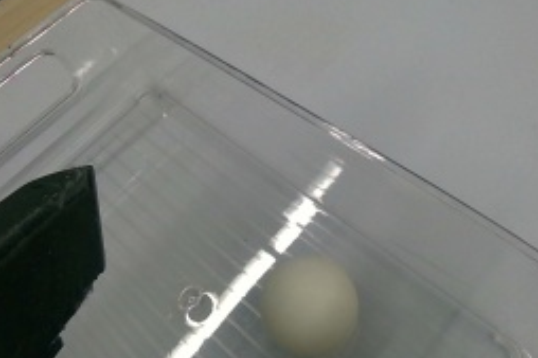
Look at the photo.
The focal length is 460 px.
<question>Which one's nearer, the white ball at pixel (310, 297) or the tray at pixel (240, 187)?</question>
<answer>The white ball, I think.</answer>
